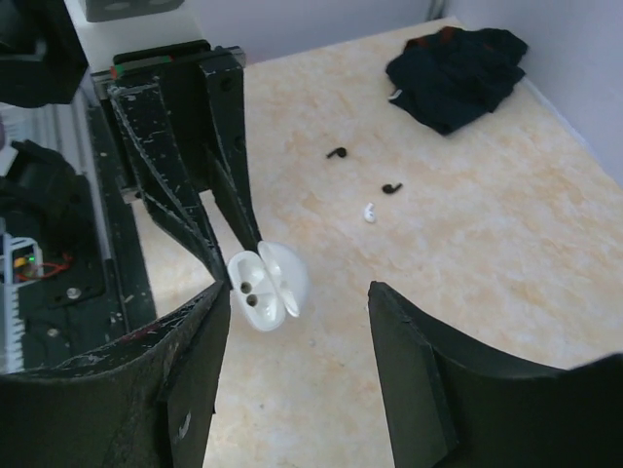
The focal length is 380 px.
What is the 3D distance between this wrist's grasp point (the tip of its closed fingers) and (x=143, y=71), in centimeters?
13.1

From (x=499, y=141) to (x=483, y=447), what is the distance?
65.8cm

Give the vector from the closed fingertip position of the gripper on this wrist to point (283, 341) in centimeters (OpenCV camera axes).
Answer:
(-3.0, 10.6, 31.0)

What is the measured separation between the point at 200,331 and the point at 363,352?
38.0cm

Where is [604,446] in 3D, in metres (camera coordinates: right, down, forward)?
(0.030, 0.022, 0.039)

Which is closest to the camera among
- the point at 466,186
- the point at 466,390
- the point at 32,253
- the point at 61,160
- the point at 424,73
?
the point at 466,390

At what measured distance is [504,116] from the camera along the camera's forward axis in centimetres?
65.3

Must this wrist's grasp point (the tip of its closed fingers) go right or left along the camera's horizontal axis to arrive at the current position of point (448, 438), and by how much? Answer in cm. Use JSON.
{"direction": "right", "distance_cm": 2.9}

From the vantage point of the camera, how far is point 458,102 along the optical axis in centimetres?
62.0

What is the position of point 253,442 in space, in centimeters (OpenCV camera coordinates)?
(-6.2, 22.0, 40.7)

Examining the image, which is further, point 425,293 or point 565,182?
point 565,182

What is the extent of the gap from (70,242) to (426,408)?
528 millimetres

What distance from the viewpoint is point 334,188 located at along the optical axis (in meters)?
0.57

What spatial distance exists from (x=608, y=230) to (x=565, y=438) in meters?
0.64

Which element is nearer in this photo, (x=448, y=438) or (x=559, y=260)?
(x=448, y=438)

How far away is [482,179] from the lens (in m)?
0.58

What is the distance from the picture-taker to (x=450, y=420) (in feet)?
0.23

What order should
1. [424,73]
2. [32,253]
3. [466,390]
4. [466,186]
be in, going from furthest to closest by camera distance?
1. [424,73]
2. [466,186]
3. [32,253]
4. [466,390]

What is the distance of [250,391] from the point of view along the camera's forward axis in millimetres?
431

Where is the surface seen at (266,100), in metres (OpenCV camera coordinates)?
(-0.078, -0.234, 0.656)

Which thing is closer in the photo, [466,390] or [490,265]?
[466,390]

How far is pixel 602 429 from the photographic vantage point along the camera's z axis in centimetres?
3.9

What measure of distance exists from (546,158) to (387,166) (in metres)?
0.26

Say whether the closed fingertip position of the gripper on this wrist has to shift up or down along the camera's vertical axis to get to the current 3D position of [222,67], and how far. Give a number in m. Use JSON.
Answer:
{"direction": "up", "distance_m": 0.106}

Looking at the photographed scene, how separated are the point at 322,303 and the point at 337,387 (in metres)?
0.10

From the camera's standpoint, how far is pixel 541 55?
64.8 cm

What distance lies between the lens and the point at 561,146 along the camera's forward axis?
62.3 cm
